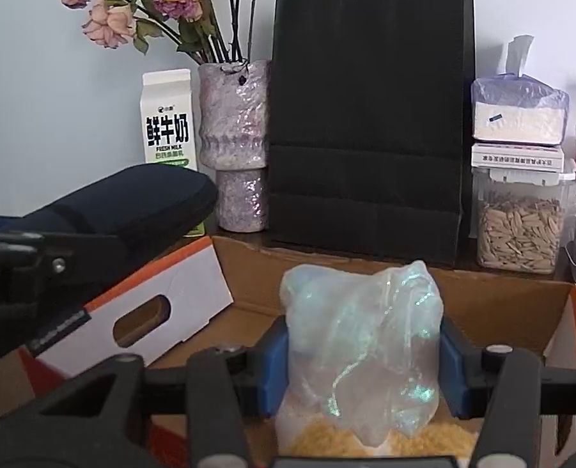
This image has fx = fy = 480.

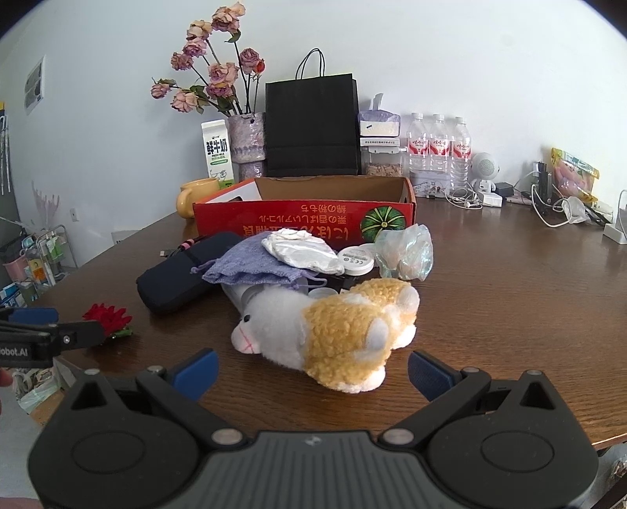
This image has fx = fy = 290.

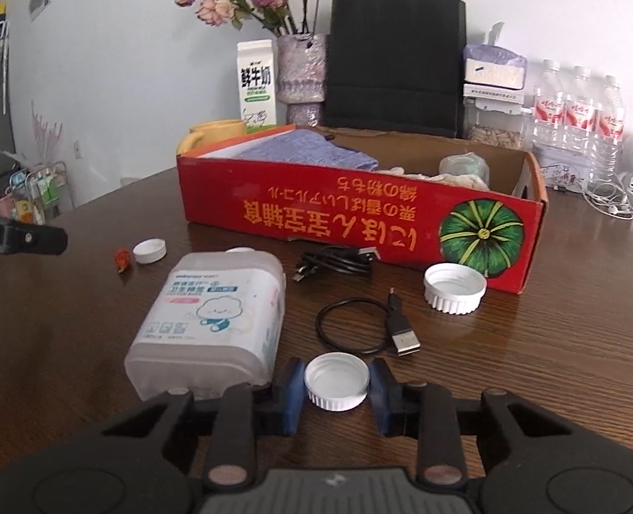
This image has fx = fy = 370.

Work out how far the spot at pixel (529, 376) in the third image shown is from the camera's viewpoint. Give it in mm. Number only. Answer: 166
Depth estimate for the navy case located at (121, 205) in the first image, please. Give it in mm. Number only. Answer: 191
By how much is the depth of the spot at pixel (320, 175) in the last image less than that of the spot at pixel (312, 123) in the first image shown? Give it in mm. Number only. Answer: 321
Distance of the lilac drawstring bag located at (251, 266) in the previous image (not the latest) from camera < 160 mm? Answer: no
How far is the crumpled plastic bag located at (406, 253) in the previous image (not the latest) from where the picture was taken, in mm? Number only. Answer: 283
